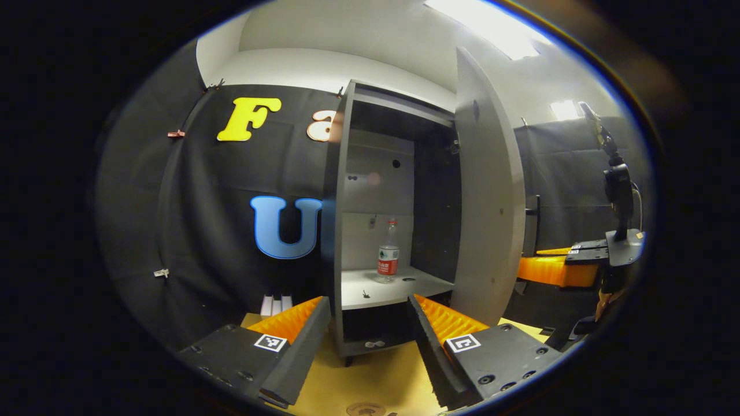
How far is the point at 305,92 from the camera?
806mm

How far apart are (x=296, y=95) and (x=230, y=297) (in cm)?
122.2

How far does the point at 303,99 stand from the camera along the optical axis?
798 mm

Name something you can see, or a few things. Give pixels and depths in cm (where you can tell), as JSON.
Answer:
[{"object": "shelf", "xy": [370, 292], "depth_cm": 45.6}, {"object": "coaster", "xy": [365, 409]}, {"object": "bottle", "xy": [388, 254], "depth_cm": 54.8}, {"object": "cabinet door", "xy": [488, 190], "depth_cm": 38.9}]

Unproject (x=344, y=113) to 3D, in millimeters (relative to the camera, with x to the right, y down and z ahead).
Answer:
(-54, -250, 367)

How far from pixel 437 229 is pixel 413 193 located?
0.234 metres

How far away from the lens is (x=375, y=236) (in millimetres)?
707

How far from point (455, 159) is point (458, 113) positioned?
0.593ft

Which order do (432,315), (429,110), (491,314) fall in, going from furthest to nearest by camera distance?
(429,110) > (491,314) > (432,315)

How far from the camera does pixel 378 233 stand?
2.333ft

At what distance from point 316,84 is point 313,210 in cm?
88.7

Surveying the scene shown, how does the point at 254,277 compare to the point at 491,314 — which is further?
the point at 254,277

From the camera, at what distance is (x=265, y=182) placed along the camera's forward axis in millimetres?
701

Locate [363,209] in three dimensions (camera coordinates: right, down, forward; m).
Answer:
(-0.020, -0.003, 0.702)

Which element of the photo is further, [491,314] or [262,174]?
[262,174]

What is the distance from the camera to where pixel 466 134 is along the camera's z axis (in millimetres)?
455

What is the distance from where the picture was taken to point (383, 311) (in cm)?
63.2

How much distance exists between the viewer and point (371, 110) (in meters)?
0.465
